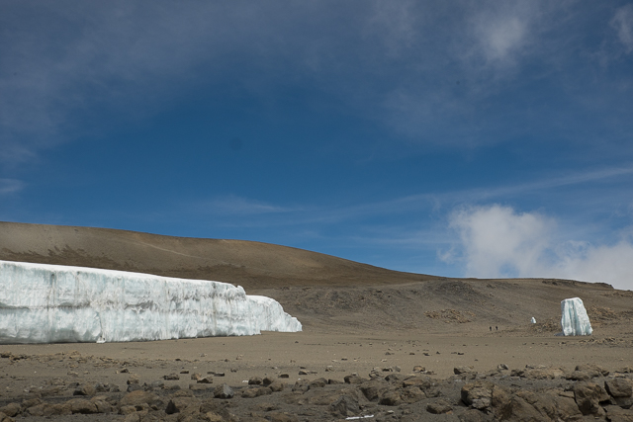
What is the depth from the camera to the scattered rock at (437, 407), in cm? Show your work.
Edge pixels: (426, 409), (452, 405)
Actual span across the line of sight ≈ 30.0 cm
Span in the image = √((452 - 426)² + (409 - 405)²) = 26 px
Focal length ≈ 530 px
Distance = focal length × actual span / span in the image = 530 × 30.0 / 26 = 611.5 cm
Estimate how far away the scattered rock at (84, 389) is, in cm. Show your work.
Edge pixels: (74, 390), (96, 391)
Actual span across the line of sight ≈ 31.2 cm
Span in the image = √((96 - 74)² + (391 - 390)²) = 22 px
Distance = focal length × actual span / span in the image = 530 × 31.2 / 22 = 751.6 cm
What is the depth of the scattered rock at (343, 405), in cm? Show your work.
Edge pixels: (329, 406), (359, 406)
Actual span across the line of sight ≈ 35.2 cm
Span in the image = 359 - 329 = 30 px
Distance = focal length × actual span / span in the image = 530 × 35.2 / 30 = 621.9 cm
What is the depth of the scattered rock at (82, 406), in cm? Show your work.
Edge pixels: (70, 407), (96, 407)
Actual span across the line of sight ≈ 31.7 cm
Span in the image = 96 - 70 = 26 px
Distance = focal length × actual span / span in the image = 530 × 31.7 / 26 = 646.2 cm
